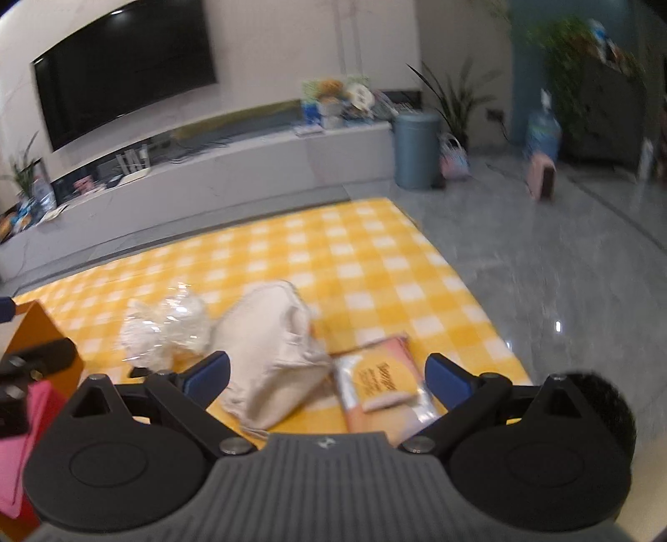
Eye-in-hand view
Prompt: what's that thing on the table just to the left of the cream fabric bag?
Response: it's a crumpled piece of clear plastic.

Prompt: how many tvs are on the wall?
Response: there is one tv on the wall.

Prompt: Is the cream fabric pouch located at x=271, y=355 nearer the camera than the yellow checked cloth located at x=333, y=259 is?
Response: yes

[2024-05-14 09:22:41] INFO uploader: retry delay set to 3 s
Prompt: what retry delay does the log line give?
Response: the retry delay is 3 s.

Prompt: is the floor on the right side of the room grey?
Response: yes, it's grey

